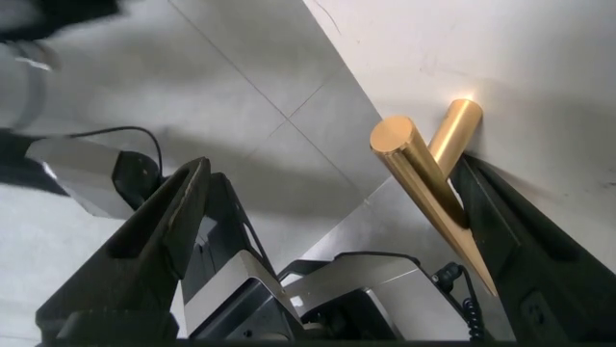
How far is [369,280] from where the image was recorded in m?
0.65

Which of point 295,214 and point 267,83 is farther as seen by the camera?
point 295,214

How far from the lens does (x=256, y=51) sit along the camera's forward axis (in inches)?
23.09

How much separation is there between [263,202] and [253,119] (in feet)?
0.91

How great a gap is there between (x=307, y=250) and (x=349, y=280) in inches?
17.32

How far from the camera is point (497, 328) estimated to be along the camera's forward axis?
62.9 centimetres

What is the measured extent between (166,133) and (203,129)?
0.07 meters

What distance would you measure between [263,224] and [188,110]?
426 millimetres

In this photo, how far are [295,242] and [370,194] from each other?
11.45 inches

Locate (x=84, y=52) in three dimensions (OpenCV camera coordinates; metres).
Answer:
(-0.361, -0.198, 0.509)

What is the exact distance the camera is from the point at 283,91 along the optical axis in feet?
2.17

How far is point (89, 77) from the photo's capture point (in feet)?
1.76

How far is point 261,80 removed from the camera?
2.064 feet

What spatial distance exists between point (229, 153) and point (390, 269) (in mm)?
433

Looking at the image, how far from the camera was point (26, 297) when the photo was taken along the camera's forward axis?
743 millimetres

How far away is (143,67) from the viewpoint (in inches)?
21.75

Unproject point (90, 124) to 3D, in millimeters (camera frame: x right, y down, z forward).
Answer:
(-404, -93, 589)

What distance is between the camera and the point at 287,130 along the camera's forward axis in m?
0.73

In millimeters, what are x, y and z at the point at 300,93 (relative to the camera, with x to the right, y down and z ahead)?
(-11, -172, 678)

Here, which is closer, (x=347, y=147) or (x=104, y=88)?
(x=104, y=88)

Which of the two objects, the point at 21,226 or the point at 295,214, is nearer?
the point at 21,226
